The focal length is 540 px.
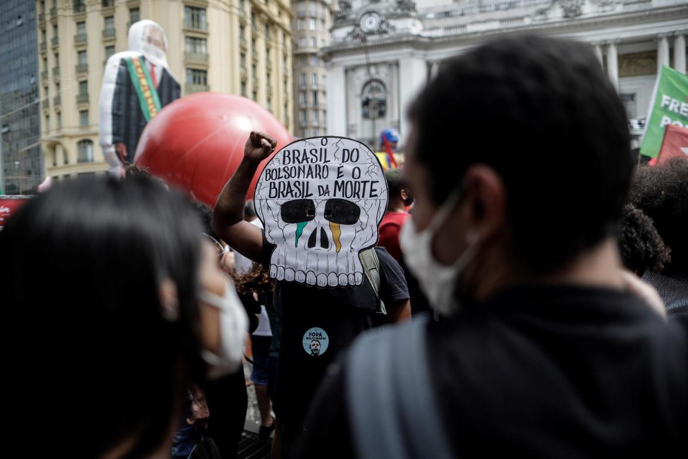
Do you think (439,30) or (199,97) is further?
(439,30)

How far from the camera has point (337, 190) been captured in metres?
2.64

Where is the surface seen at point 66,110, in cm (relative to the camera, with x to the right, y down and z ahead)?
(-1699, -725, 3300)

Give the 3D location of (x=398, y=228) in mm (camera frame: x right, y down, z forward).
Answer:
(361, -10, 3543)

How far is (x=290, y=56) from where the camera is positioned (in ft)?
154

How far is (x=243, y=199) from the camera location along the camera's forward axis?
255 cm

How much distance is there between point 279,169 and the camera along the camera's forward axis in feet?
8.95

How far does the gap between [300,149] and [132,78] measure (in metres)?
6.22

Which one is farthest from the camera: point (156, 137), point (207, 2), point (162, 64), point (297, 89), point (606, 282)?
point (297, 89)

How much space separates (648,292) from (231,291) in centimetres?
96

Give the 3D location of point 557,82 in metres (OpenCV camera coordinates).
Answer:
(0.32, -0.22, 0.81)

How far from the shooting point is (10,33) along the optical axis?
24.0 feet

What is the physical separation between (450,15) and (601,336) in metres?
48.0

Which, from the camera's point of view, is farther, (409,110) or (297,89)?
(297,89)

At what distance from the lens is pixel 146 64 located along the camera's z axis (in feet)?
26.9

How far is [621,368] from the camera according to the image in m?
0.78

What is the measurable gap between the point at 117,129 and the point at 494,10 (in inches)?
1659

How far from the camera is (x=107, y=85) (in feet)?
25.2

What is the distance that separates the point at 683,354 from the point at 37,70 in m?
9.75

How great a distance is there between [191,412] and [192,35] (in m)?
33.4

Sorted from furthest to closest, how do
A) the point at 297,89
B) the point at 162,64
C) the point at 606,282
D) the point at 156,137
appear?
the point at 297,89 > the point at 162,64 > the point at 156,137 > the point at 606,282

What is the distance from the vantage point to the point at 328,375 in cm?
94

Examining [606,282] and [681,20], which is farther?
[681,20]
